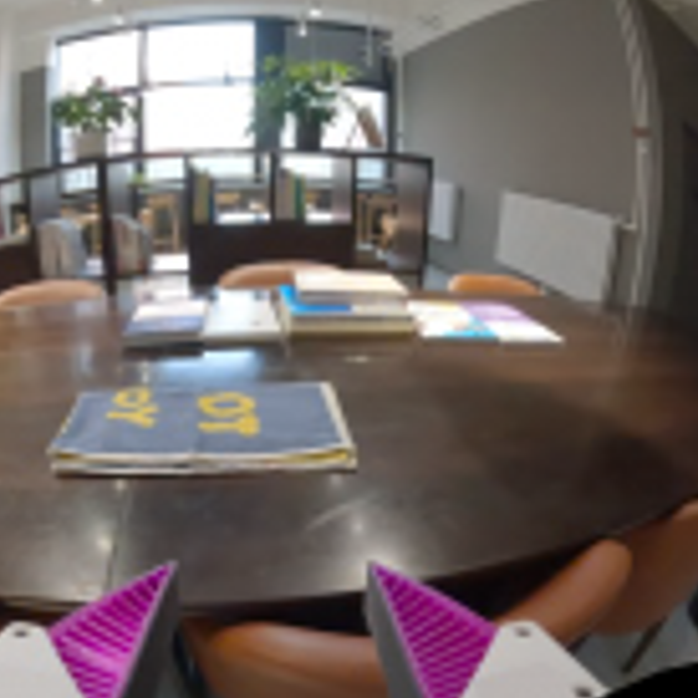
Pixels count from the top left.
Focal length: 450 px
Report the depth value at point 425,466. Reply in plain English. From the lens, point 425,466 is about 51.9 centimetres away.
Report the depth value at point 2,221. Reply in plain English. From the lens, point 2,221 is about 167.9 centimetres away.
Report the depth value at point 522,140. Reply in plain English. From the lens, point 522,140 is about 352.3 centimetres away.
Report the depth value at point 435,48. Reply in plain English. From the lens, point 435,48 is about 449.8 centimetres away.
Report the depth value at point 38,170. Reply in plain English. From the lens, point 38,170 is about 153.7 centimetres away.
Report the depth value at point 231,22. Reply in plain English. From the lens, point 231,22 is about 483.8 centimetres away.
